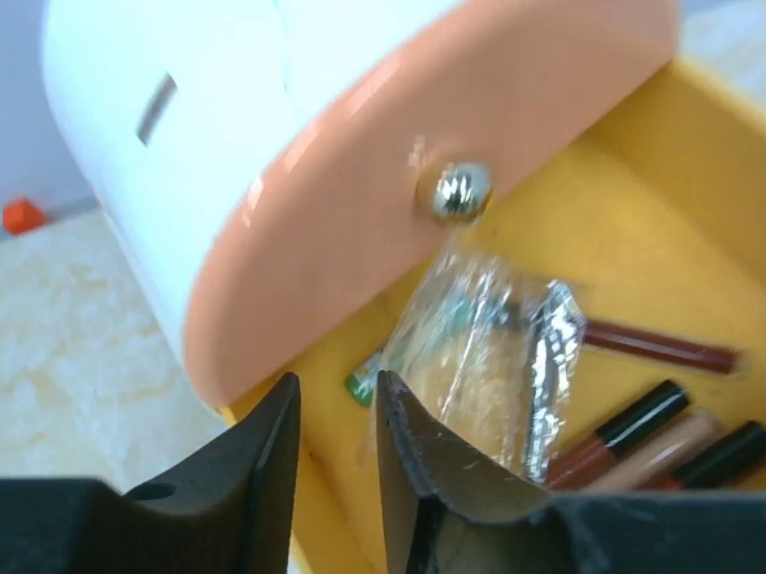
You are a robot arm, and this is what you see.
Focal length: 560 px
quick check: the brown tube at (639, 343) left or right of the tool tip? right
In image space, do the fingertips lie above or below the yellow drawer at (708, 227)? below
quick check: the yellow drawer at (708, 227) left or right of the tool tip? right
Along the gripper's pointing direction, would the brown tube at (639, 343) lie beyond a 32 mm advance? yes
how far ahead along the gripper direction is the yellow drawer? 102 mm
